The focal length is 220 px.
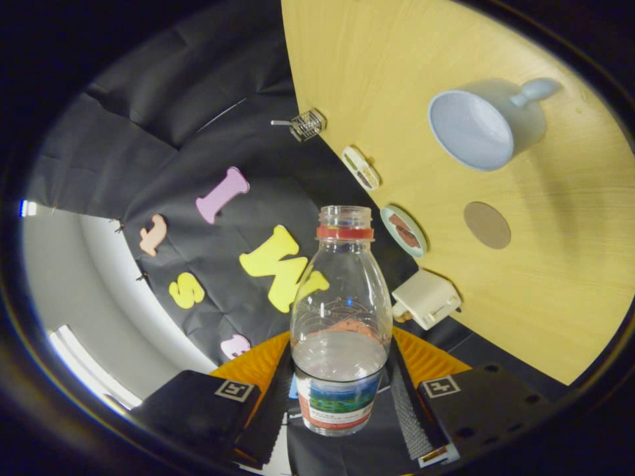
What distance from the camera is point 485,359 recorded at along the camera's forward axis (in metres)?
0.610

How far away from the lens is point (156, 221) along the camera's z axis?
97.7 cm

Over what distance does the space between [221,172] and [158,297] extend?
97.6 centimetres

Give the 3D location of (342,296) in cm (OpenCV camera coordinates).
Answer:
(1.2, 3.3, 10.2)

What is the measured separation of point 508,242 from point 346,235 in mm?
337

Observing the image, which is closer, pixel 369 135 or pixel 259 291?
pixel 369 135

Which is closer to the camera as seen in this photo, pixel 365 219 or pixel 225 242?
pixel 365 219

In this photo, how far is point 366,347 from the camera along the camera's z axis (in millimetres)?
95

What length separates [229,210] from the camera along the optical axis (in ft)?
2.991

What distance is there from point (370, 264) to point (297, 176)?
812mm

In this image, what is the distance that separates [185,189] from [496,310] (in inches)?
53.80

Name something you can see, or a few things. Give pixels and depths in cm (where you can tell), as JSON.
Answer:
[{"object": "bottle", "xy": [341, 317], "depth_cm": 9.9}, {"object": "cream-coloured box", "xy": [426, 299], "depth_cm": 53.3}, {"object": "cup", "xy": [478, 129]}, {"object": "small wire basket", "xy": [306, 124]}, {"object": "wooden table", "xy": [569, 264]}, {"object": "coaster", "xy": [487, 225], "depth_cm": 29.4}]

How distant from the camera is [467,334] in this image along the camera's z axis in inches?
31.59

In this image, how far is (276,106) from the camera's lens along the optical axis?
828mm

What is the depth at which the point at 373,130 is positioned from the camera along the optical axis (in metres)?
0.427

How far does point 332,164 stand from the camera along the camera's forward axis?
83.2 cm

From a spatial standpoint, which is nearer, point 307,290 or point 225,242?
point 307,290

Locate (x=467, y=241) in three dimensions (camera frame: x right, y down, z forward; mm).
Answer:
(333, 6, 399)
